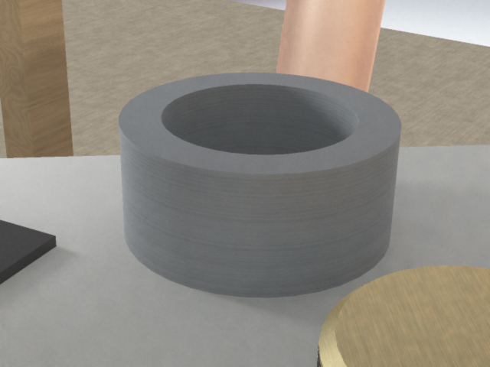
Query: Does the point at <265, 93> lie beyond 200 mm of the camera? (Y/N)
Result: Y
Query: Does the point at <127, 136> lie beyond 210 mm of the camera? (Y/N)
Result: Y
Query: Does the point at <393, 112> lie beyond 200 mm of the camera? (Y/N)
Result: Y
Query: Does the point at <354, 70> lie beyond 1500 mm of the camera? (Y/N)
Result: N
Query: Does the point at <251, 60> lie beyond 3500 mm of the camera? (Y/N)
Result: Y
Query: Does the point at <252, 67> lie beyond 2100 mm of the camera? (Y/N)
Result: Y
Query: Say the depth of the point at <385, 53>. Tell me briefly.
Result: Depth: 4751 mm.
